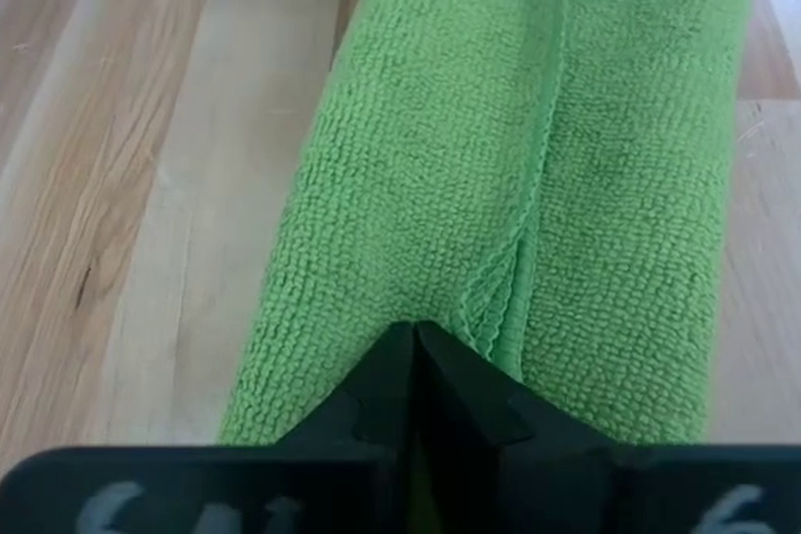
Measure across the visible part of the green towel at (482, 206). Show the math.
Real size ~ 8.9 cm
Edges: (288, 206), (723, 206)
Apparent size = 723 - 288 = 435 px
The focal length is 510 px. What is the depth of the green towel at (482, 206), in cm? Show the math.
Distance = focal length * real size / apparent size = 510 * 8.9 / 435 = 10.4 cm
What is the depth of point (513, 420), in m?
0.064
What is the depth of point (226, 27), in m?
0.152
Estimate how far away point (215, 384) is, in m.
0.117
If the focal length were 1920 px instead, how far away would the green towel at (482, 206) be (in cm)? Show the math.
Distance = focal length * real size / apparent size = 1920 * 8.9 / 435 = 39.3 cm
